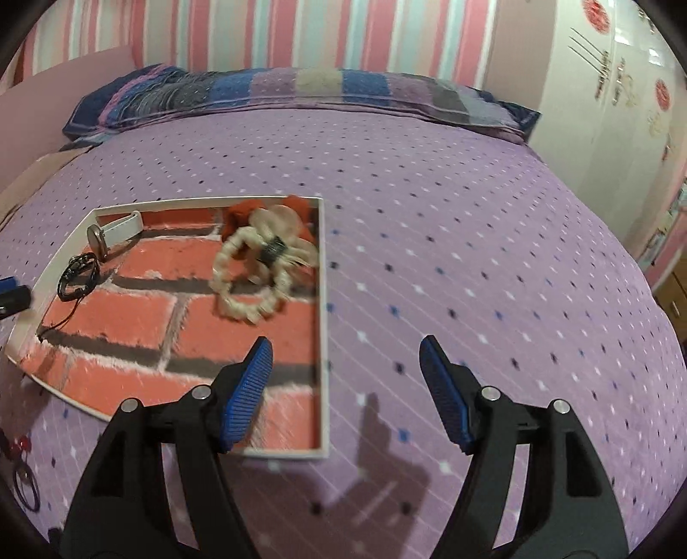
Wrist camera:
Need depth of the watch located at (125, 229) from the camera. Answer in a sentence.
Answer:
The camera is 22.2 cm from the watch located at (125, 229).
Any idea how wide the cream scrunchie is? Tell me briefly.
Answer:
Roughly 6.1 cm.
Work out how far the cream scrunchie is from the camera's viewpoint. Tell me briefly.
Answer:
Roughly 21.0 cm.
